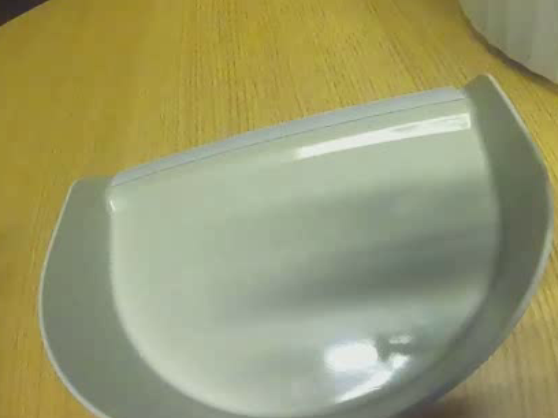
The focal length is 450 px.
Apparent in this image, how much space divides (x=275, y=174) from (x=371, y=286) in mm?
64

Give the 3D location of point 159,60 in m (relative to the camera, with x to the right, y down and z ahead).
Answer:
(-0.074, -0.112, 0.273)

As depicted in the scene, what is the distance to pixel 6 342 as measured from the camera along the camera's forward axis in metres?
0.192

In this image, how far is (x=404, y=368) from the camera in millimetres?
133

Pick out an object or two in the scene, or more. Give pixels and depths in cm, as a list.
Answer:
- dustpan (302, 268): 16.1 cm

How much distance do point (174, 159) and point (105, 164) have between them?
2.42 inches

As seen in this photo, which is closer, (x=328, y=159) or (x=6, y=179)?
(x=328, y=159)

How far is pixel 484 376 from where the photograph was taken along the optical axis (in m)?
0.128

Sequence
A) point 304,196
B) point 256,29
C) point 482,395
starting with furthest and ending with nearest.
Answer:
point 256,29 → point 304,196 → point 482,395

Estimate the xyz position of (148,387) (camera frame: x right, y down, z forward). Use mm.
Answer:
(-45, 69, 141)

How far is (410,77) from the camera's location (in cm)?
20.7

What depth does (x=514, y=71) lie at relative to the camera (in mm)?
194

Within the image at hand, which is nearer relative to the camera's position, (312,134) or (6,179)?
(312,134)

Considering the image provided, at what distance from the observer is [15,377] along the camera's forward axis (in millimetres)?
179

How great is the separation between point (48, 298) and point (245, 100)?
14.5 centimetres

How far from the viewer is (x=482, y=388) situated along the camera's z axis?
0.415ft

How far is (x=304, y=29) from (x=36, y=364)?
25.1cm

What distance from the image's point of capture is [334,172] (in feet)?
0.576
